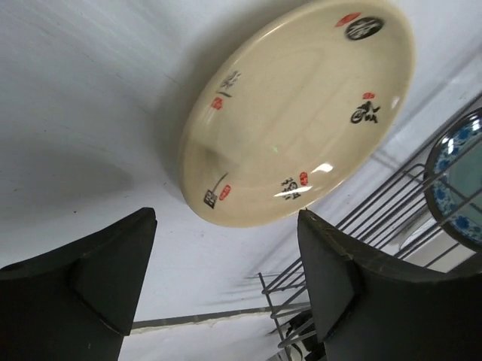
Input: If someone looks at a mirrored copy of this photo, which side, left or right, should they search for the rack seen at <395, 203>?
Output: left
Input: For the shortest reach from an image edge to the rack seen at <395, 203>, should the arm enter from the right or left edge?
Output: right
